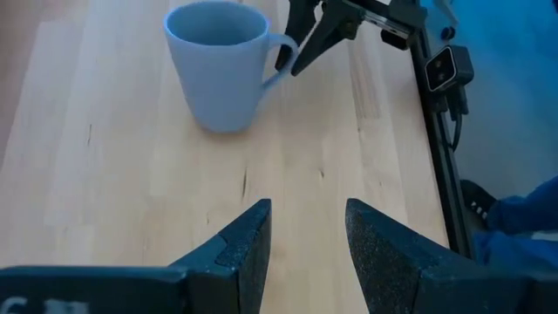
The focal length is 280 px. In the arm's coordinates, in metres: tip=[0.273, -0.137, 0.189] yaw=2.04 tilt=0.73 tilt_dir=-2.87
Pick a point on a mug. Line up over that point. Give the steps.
Mug: at (212, 79)
Going straight down, the gripper lands at: (259, 246)
Gap right in the image ~ -0.053 m
Gap up in the image ~ 0.131 m
Image right, in the arm's axes = (cos(yaw), sin(yaw)) = (cos(2.04), sin(2.04)) = (-0.452, 0.892)
Image up, in the arm's axes = (-sin(yaw), cos(yaw)) = (-0.892, -0.452)
Move = gap right * image right + gap up * image up = -0.053 * (-0.452, 0.892) + 0.131 * (-0.892, -0.452) = (-0.093, -0.106) m
New position = tip + move = (0.273, -0.137) + (-0.093, -0.106) = (0.180, -0.243) m
Distance to move = sqrt((-0.093)**2 + (-0.106)**2) = 0.141 m
Lined up before the move (within 0.02 m)? 0.141 >= 0.02, so no
